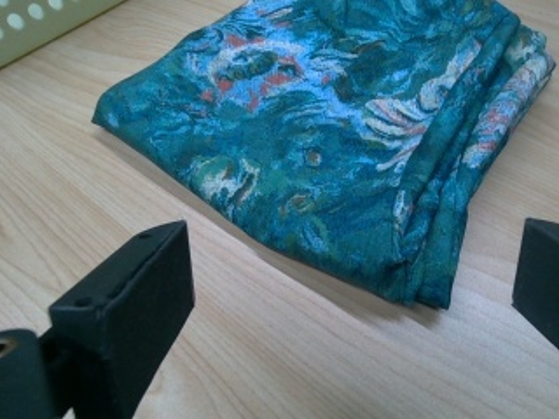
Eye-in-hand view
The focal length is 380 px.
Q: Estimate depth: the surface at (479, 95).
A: approximately 0.185 metres
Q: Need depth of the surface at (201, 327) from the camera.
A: approximately 0.165 metres
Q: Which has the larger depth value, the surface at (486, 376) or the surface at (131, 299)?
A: the surface at (486, 376)
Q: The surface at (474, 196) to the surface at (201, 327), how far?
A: approximately 0.146 metres
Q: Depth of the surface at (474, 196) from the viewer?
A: approximately 0.186 metres
